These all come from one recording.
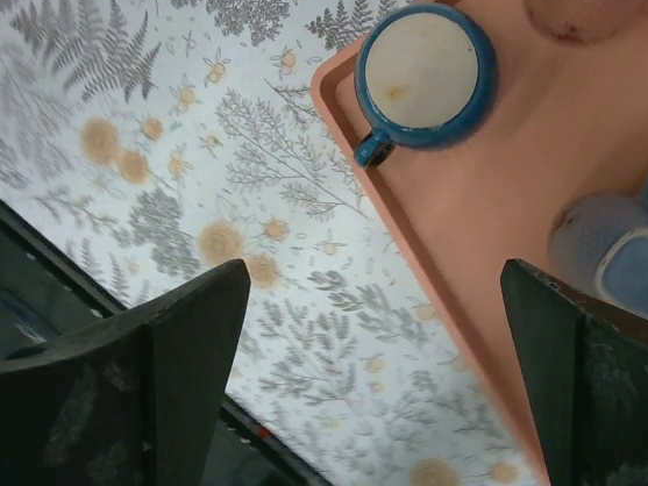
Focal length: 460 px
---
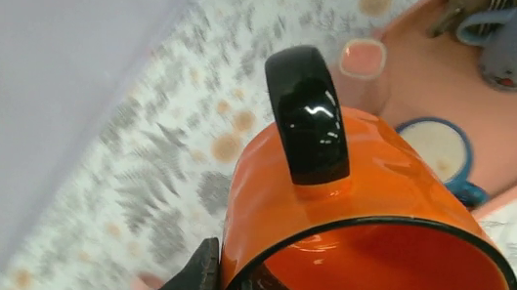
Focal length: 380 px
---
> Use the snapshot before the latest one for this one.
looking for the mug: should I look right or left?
right
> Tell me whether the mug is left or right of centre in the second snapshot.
right
